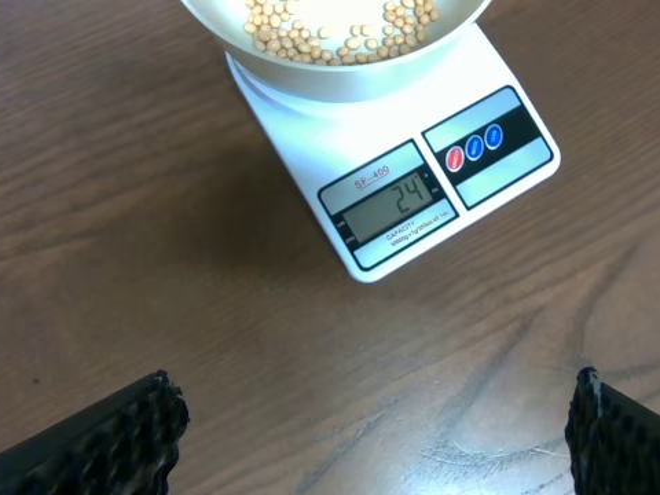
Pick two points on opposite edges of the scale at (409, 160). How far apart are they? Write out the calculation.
Real size: about 15.0 cm
Edges: (292, 175), (496, 52)
Size in pixels = sqrt((496 - 292)^2 + (175 - 52)^2) = 238 px
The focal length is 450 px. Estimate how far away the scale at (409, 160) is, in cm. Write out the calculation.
Distance = focal length * real size / size in pixels = 450 * 15.0 / 238 = 28.4 cm
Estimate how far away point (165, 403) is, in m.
0.096
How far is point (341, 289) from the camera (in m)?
0.269
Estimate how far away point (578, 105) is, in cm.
30.0
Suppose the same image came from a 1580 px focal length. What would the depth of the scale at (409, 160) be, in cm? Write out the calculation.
Distance = focal length * real size / size in pixels = 1580 * 15.0 / 238 = 99.6 cm
